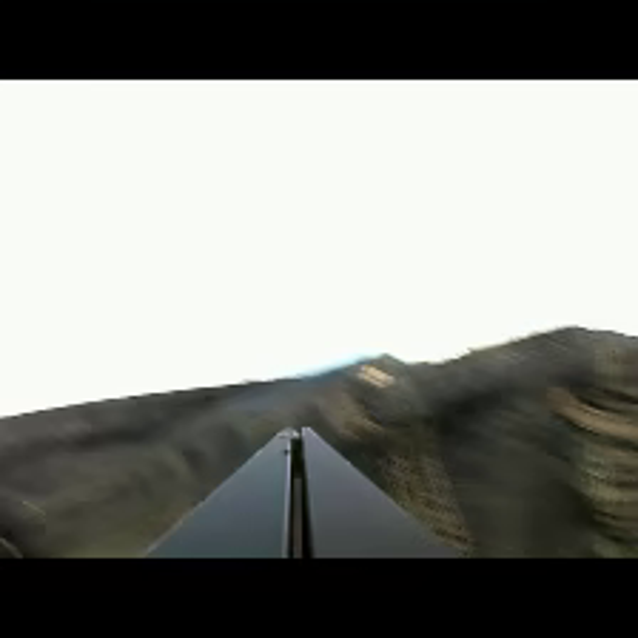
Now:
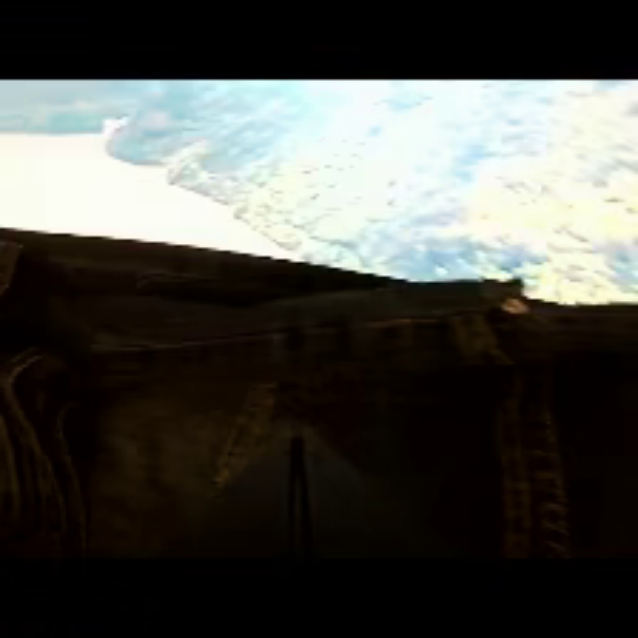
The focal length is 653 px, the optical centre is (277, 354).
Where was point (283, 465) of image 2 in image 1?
on the gripper
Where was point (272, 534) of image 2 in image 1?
on the gripper
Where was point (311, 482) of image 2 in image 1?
on the gripper
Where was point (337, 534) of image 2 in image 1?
on the gripper
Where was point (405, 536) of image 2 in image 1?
on the gripper
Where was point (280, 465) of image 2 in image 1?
on the gripper
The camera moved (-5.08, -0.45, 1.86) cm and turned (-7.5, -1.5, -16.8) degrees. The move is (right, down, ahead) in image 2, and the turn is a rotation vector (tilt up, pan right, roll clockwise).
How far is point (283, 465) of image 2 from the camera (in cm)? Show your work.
In image 1: it moves with the camera, so can't triangulate
Depth by eye ~ 14.0 cm
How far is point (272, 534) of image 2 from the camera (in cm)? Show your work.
In image 1: it moves with the camera, so can't triangulate
Depth by eye ~ 9.9 cm
